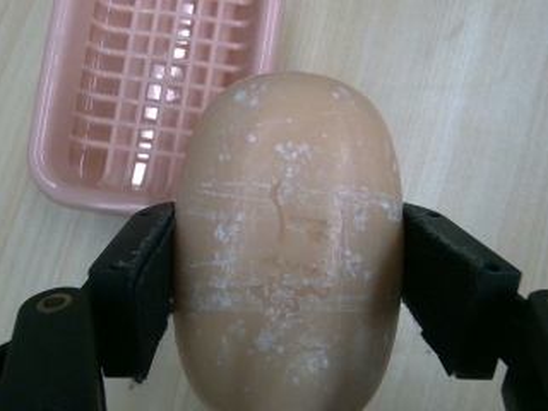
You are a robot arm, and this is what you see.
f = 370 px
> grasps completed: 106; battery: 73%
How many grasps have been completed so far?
106 grasps have been completed so far.
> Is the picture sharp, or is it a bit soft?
It is a little soft and grainy, though the main shapes are easy to make out.
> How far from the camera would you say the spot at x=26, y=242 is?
About 15.9 centimetres.
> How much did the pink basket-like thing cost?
Can't tell from a photo.
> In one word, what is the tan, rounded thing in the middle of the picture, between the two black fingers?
Soap
